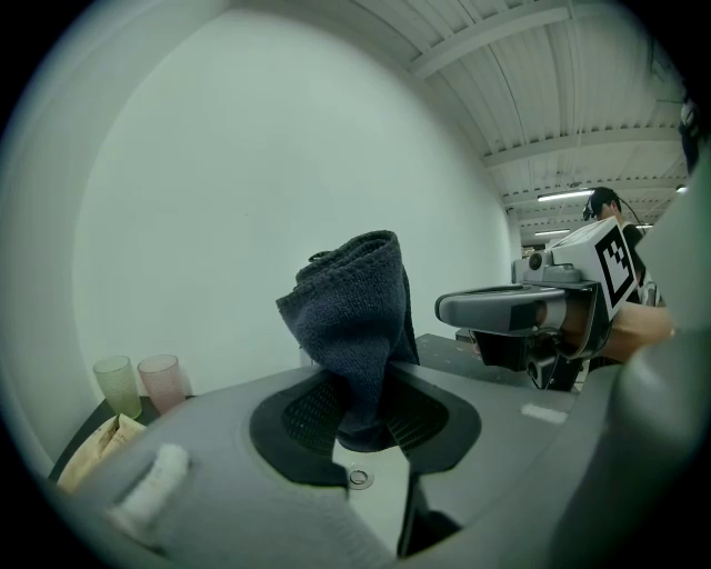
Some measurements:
<question>What distance separates the point at <471, 250> from the camera? A rough figure will do. Reply in plain English.</question>
<answer>About 107 cm.</answer>
<question>Give me the depth of the point at <417, 200>. A rough figure will do. Reply in plain English.</question>
<answer>66 cm, roughly.</answer>
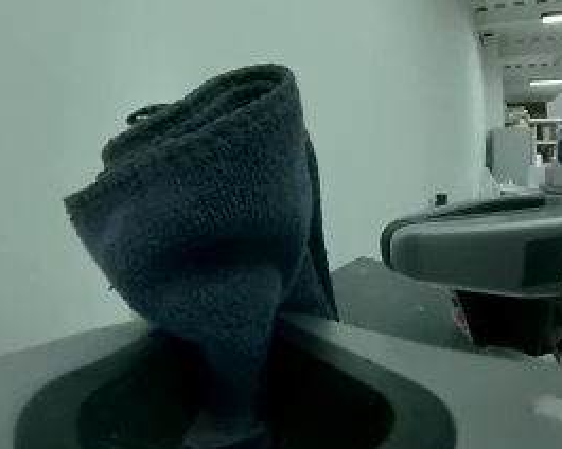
<question>What distance separates the point at <291, 20> from the camera? A rough figure will do. Reply in plain English.</question>
<answer>About 46 cm.</answer>
<question>Give me the depth of the point at <236, 227>. A rough figure will do. Reply in plain English.</question>
<answer>8 cm, roughly.</answer>
